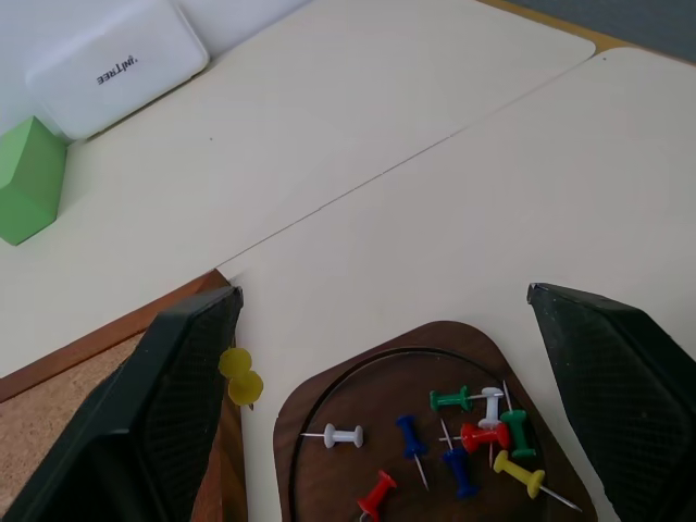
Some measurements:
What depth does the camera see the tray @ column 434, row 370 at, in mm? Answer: ~161 mm
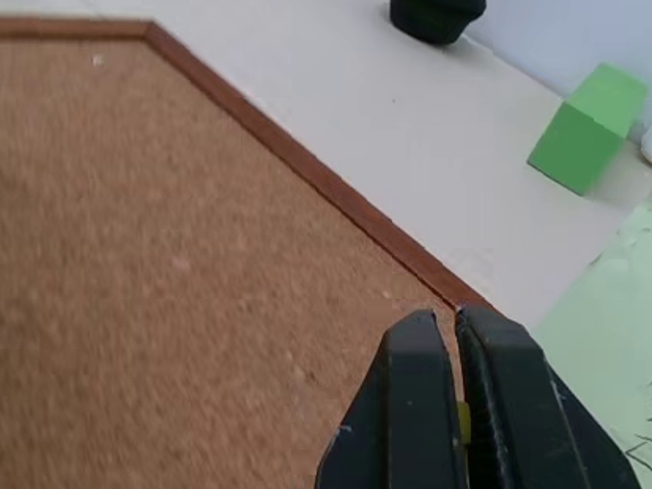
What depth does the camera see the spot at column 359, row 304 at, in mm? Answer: ~220 mm
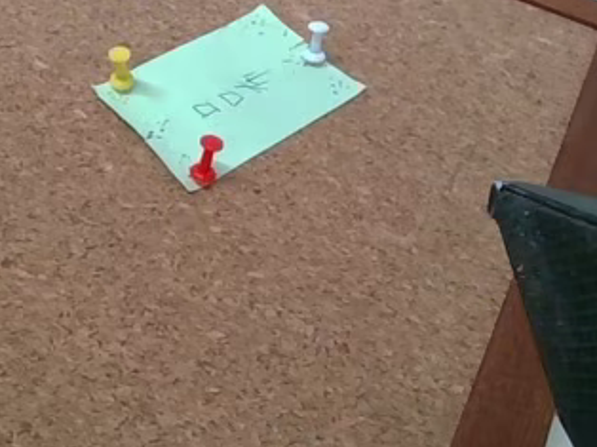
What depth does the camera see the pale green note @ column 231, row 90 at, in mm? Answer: ~236 mm
